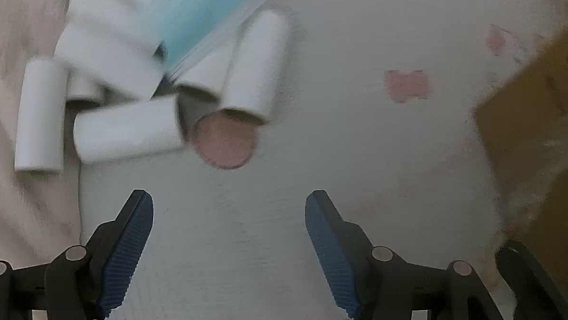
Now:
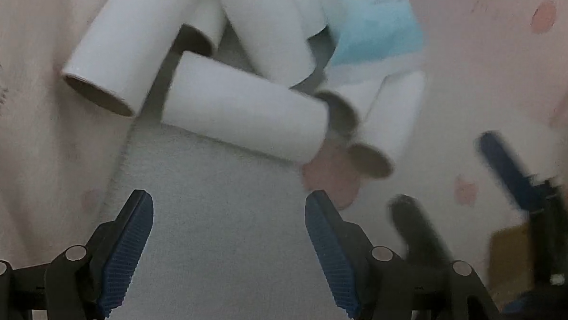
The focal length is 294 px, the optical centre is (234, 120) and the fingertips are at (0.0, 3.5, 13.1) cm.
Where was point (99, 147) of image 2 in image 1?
[56, 196]
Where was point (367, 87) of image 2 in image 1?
[212, 60]
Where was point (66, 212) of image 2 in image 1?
[53, 239]
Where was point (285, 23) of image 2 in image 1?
[122, 59]
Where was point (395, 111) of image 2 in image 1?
[246, 64]
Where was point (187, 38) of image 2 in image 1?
[75, 105]
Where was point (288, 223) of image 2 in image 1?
[205, 195]
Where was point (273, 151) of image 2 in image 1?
[162, 147]
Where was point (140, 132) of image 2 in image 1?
[84, 173]
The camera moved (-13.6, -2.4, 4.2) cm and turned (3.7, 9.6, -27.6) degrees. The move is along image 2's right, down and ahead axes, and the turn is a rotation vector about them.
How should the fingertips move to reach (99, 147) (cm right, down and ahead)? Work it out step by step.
Match in image 1: (56, 196)
Lens distortion: too large to triangulate
Estimated depth ~ 14.7 cm
Right of the camera ~ -7.3 cm
Down from the camera ~ 1.5 cm
Offset = (right, down, depth) - fingertips = (-7.3, 1.5, 14.7) - (0.0, 3.5, 13.1) = (-7.3, -2.0, 1.6) cm
Between the fingers? no
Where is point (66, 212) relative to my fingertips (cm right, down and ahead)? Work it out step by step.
Match in image 1: (53, 239)
Lens distortion: too large to triangulate
Estimated depth ~ 12.6 cm
Right of the camera ~ -8.6 cm
Down from the camera ~ 4.7 cm
Offset = (right, down, depth) - fingertips = (-8.6, 4.7, 12.6) - (0.0, 3.5, 13.1) = (-8.6, 1.2, -0.5) cm
Between the fingers? no
